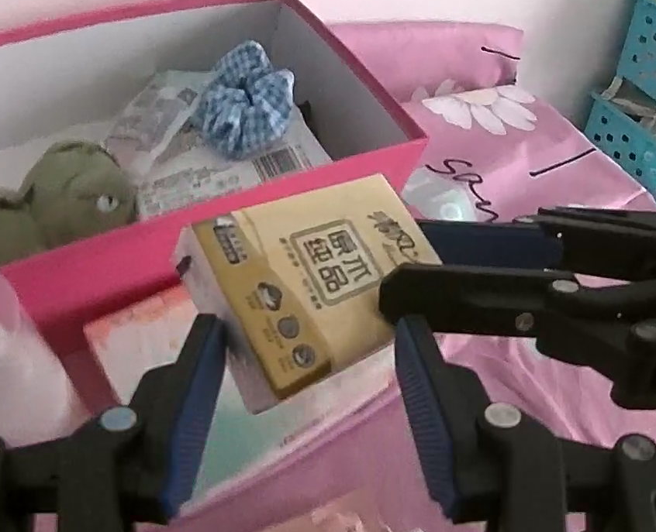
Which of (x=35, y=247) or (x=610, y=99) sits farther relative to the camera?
(x=610, y=99)

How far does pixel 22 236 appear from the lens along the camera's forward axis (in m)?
0.194

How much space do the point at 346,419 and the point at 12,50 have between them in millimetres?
294

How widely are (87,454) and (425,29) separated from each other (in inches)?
19.20

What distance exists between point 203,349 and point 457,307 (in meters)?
0.064

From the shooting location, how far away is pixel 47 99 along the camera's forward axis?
274 mm

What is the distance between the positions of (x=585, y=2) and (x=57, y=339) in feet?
2.522

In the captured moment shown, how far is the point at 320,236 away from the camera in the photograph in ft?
0.431

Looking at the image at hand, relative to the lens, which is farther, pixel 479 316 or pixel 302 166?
pixel 302 166

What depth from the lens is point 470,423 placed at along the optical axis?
0.268 feet

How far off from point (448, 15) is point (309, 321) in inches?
18.55

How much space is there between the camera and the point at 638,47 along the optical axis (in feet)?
2.109

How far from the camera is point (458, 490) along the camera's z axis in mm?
70

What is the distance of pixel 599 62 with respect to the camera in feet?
2.363

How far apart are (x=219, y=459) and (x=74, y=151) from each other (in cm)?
17.0

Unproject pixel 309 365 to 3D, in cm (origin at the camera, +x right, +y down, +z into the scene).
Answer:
(-0.4, 2.4, 11.3)

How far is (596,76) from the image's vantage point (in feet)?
2.474

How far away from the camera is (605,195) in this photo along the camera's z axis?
403mm

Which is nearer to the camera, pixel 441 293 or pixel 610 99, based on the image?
pixel 441 293

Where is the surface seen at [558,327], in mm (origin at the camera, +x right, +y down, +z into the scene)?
(57, 16, 107)

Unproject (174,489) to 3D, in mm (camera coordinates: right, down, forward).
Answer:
(-26, 39, 73)

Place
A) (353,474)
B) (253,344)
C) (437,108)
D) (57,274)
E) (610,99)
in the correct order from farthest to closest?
(610,99) > (437,108) > (353,474) > (57,274) > (253,344)

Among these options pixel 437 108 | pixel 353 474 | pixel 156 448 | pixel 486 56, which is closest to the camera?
pixel 156 448
